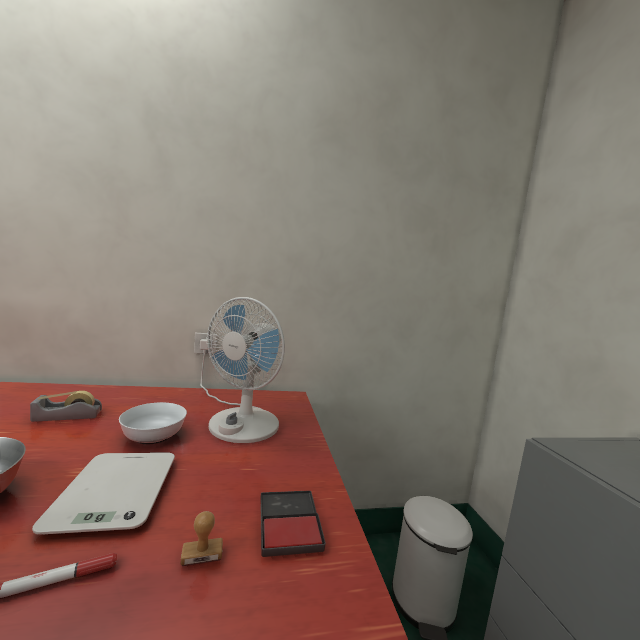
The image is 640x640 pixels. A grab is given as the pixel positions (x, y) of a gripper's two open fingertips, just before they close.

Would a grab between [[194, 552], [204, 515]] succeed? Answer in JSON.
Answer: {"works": true}

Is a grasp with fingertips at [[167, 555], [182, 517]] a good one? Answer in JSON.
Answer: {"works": false, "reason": "misses"}

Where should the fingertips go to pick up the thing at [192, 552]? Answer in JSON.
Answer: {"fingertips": [[182, 536], [223, 527]]}

